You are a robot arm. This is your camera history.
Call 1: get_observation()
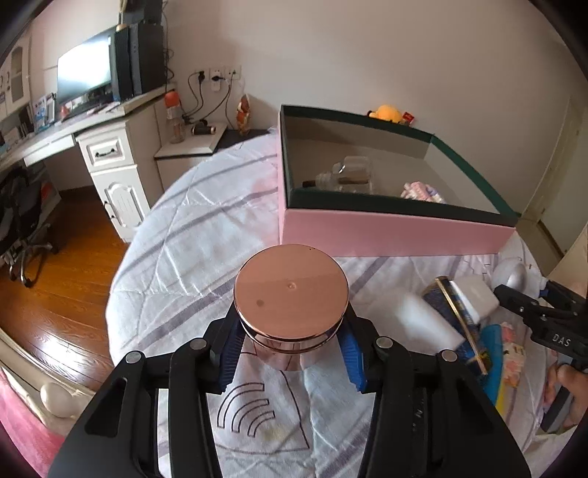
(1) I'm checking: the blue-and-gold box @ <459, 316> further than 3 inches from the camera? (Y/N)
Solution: Y
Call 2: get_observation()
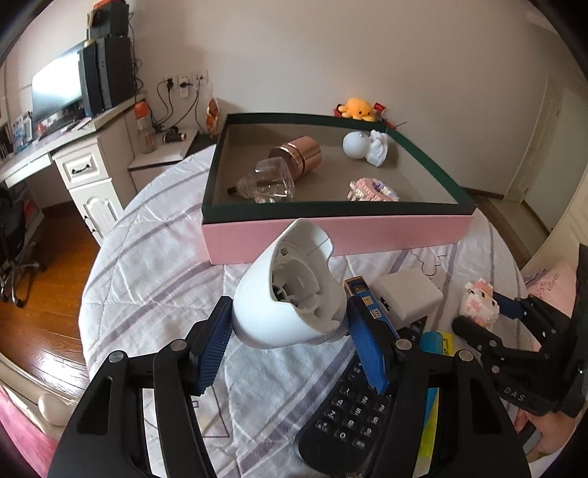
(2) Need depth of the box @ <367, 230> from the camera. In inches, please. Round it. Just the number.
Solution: 7
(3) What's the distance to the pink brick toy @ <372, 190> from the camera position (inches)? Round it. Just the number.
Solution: 9
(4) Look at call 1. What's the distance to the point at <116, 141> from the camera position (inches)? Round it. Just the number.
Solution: 25
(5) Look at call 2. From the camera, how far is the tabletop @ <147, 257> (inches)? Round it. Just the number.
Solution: 7
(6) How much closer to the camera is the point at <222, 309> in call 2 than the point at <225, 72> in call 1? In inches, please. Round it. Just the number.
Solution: 32
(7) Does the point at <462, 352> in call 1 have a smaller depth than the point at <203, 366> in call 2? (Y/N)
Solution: N
